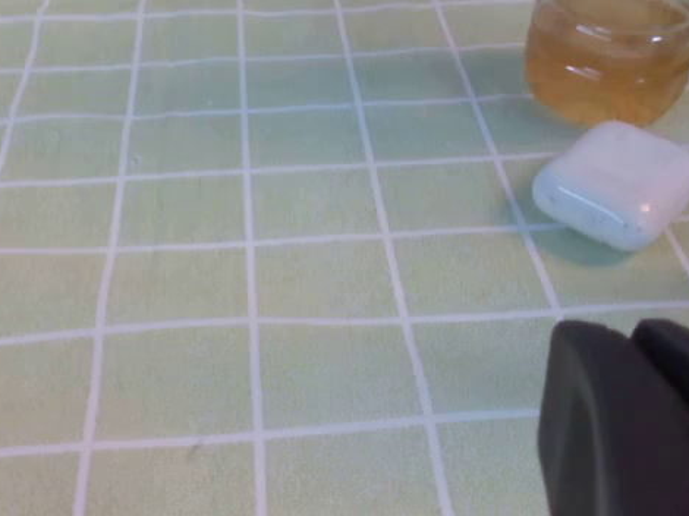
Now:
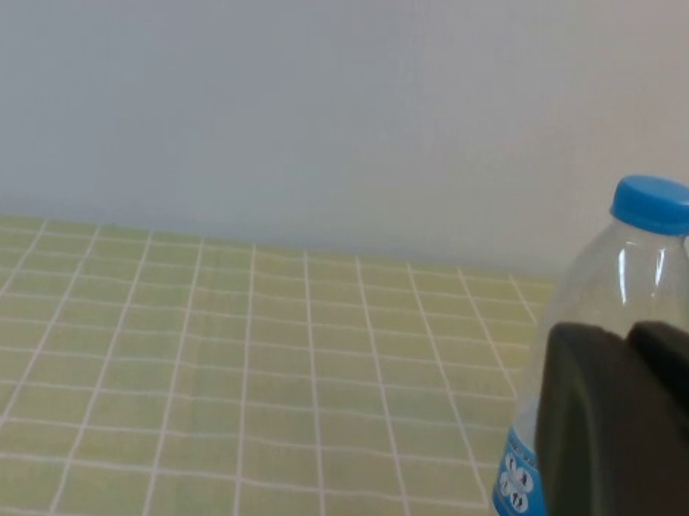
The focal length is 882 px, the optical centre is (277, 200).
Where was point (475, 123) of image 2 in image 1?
out of view
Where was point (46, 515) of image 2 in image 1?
[20, 71]
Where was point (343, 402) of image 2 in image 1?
out of view
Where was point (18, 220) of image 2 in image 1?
out of view
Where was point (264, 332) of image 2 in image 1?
out of view
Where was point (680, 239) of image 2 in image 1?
out of view
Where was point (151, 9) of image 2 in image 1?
out of view
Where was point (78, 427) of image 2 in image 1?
out of view
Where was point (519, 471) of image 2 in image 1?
out of view
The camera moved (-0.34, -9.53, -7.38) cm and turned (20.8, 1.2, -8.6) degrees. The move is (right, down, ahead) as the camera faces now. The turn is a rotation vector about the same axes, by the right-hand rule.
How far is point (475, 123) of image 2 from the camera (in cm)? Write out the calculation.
Match in image 1: out of view, so can't triangulate
Depth by eye ≈ 77.0 cm
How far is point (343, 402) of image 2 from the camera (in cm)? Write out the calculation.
Match in image 1: out of view, so can't triangulate
Depth by eye ≈ 59.2 cm
